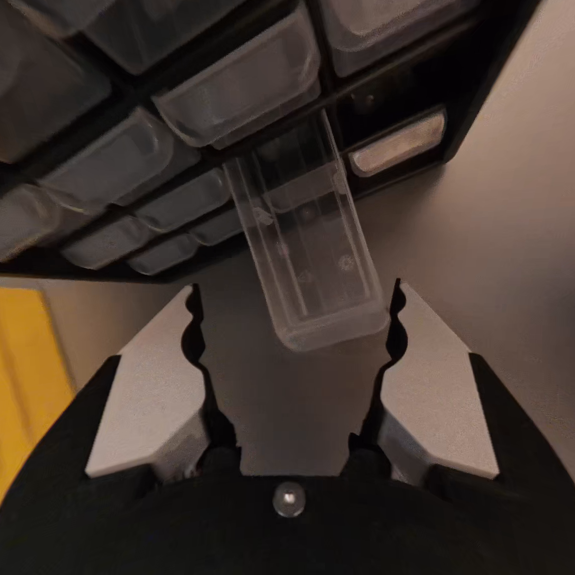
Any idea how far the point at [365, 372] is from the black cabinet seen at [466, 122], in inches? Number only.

6.9

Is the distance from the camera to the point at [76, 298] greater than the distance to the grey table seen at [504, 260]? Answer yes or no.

Yes.

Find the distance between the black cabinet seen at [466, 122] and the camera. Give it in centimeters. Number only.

15.1

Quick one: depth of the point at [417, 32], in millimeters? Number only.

107

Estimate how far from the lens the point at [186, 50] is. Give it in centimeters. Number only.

9.0

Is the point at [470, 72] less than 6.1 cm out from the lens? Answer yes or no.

No.

